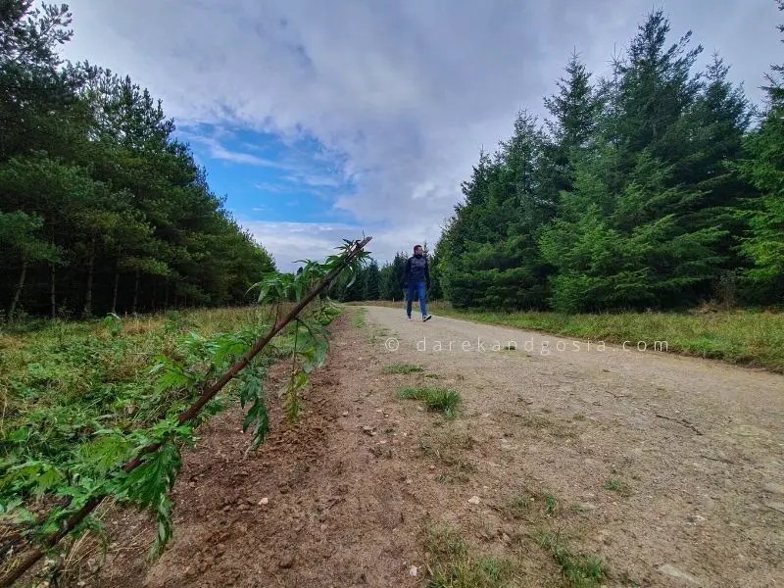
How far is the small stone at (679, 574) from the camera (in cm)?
126.8
